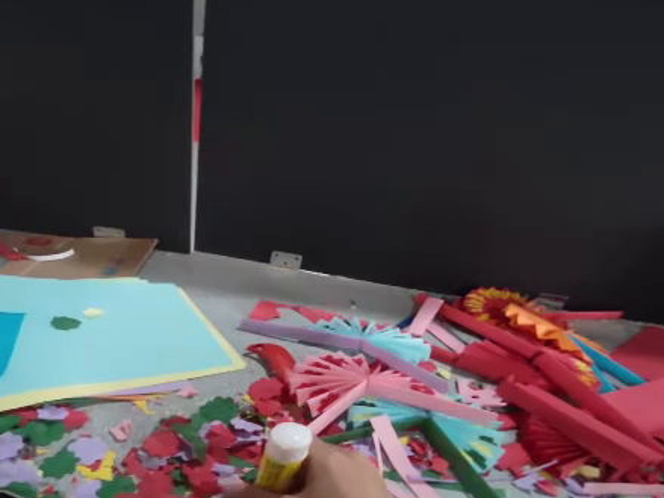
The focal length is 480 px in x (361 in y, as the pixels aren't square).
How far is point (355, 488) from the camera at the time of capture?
11.12 inches

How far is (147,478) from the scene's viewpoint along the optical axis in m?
0.321

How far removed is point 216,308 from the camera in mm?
589

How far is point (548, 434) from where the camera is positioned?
435mm

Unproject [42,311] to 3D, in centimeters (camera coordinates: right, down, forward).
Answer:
(-33.2, 9.1, 50.4)

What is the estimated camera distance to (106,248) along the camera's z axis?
694mm

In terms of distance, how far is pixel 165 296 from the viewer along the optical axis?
0.593m

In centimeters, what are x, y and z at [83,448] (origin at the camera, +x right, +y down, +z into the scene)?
(-20.7, 21.5, 33.9)

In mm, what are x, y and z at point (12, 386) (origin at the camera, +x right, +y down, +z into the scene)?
(-296, 163, 385)

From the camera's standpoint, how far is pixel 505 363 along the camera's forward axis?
56.0 centimetres

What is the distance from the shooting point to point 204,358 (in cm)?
48.7

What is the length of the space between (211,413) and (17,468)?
16.2cm

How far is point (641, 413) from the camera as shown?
1.672ft
